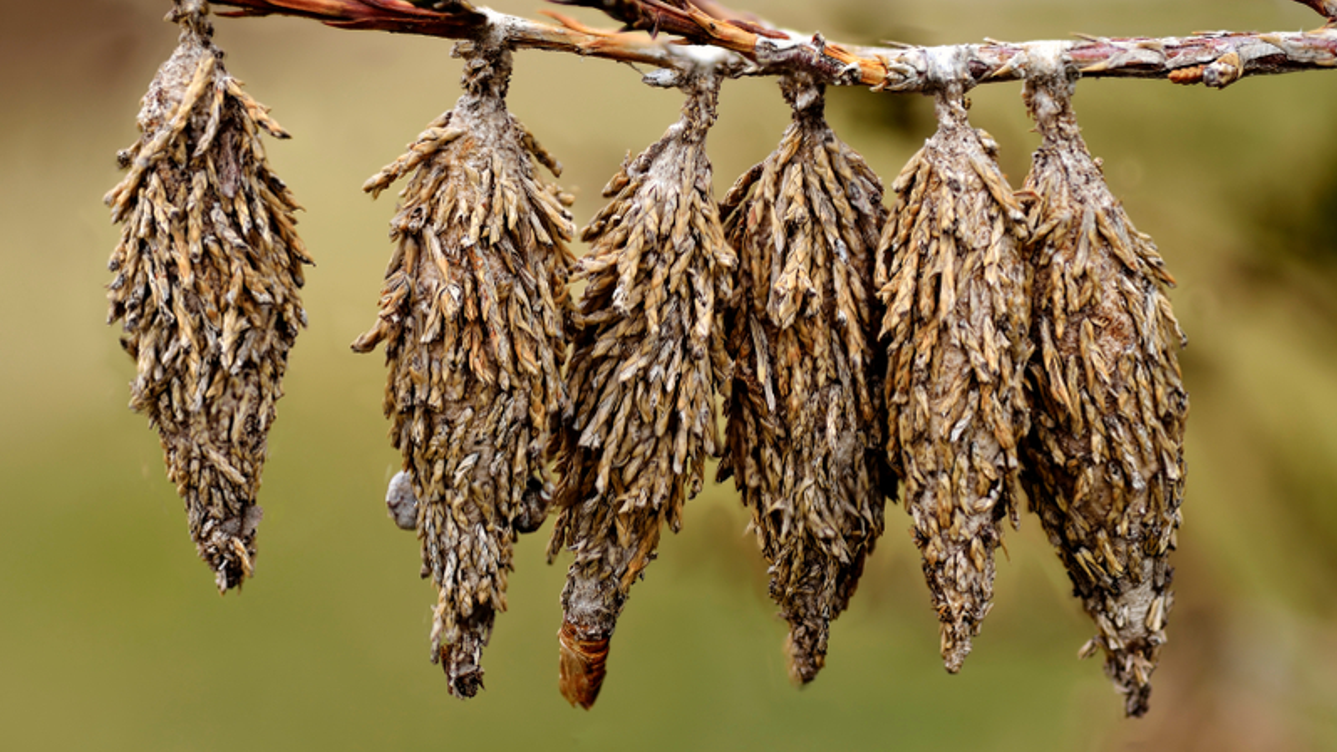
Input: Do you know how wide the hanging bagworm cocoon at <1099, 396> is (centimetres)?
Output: 1.0 cm
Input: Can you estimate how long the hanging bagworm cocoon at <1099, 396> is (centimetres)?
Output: 4.5 cm
